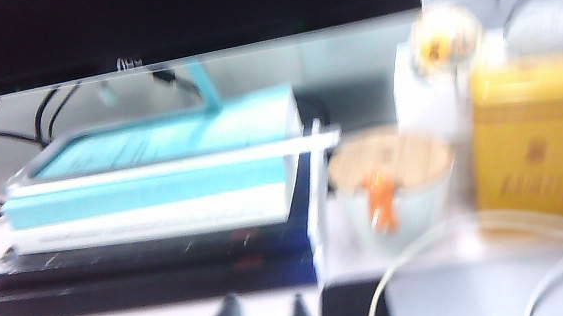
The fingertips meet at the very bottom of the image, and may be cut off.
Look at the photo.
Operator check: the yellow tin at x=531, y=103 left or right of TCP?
right

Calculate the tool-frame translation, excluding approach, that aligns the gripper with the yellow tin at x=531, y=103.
right: 16.4 cm, down: 7.7 cm

